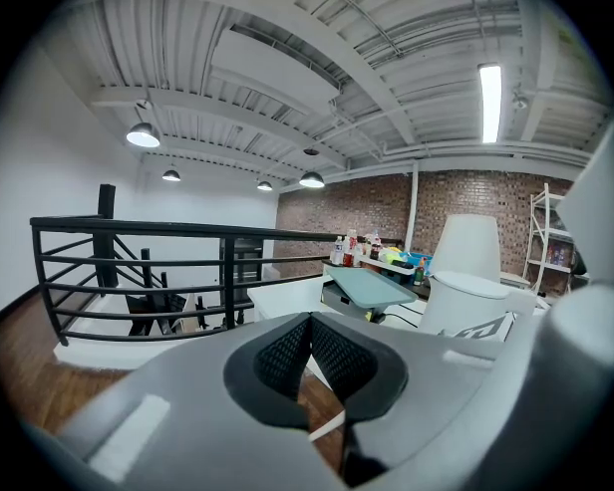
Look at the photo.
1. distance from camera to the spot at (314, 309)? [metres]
About 0.498 m
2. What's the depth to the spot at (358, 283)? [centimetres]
About 53.9 cm
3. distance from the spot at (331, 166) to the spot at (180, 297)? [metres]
About 6.861 m
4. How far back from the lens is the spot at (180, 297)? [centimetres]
About 434.3 cm
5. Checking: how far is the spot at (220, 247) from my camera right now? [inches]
About 200.1 in
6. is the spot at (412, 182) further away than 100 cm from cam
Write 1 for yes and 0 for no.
1
